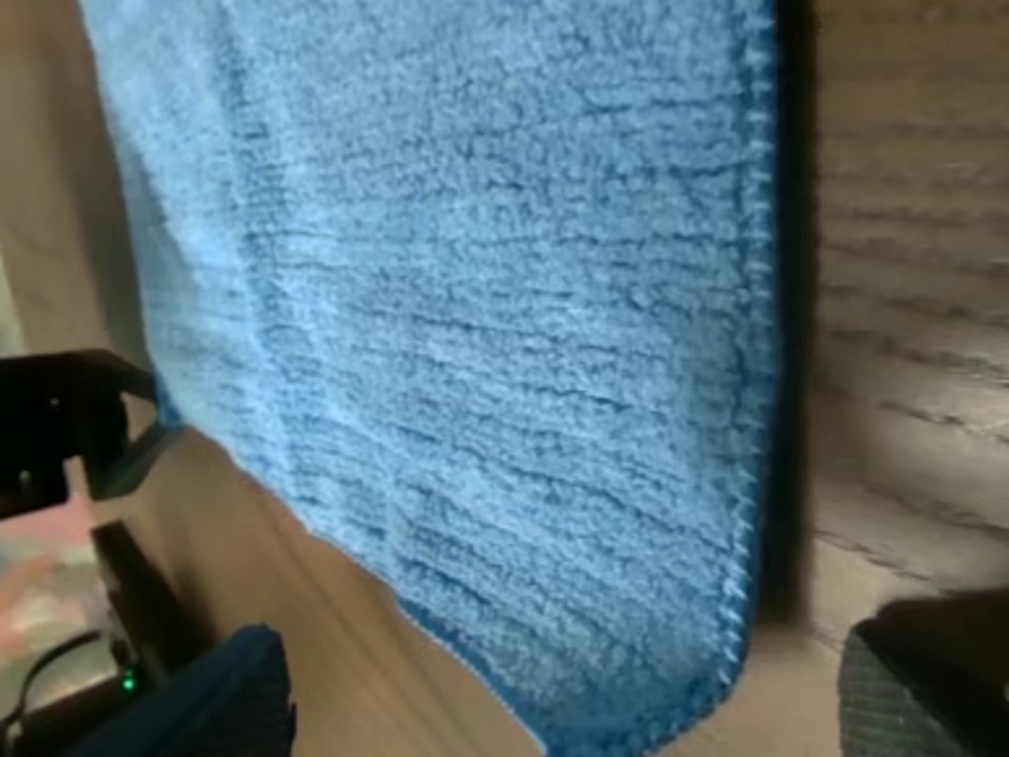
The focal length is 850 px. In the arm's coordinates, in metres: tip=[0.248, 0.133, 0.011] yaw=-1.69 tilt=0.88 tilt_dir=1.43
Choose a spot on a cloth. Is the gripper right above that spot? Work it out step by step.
Cloth: at (440, 107)
Spot straight below the gripper: (694, 605)
Offset right in the picture ≈ -0.058 m
Offset up in the picture ≈ 0.056 m
Picture right, in the arm's axes = (cos(yaw), sin(yaw)) = (cos(-1.69), sin(-1.69)) = (-0.119, -0.993)
Picture up, in the arm's axes = (-sin(yaw), cos(yaw)) = (0.993, -0.119)
Move = offset right · picture right + offset up · picture up = -0.058 · (-0.119, -0.993) + 0.056 · (0.993, -0.119) = (0.063, 0.051) m
Target = tip + move = (0.248, 0.133) + (0.063, 0.051) = (0.311, 0.184) m
Length of the move = √(0.063² + 0.051²) = 0.081 m
Lined up (within 0.02 m)? 0.081 ≥ 0.02, so no
